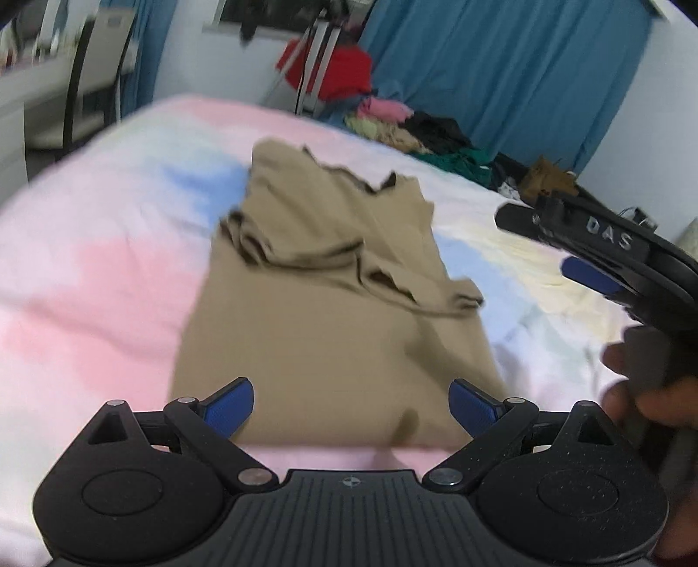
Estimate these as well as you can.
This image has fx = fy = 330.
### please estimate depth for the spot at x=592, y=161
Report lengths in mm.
~1585 mm

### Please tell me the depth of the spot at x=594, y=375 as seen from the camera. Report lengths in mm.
~359 mm

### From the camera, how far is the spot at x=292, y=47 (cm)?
~102.2 cm

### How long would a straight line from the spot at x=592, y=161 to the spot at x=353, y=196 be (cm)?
~217.3 cm

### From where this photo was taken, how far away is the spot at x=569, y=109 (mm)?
~1391 mm

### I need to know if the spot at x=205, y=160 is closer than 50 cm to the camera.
Yes

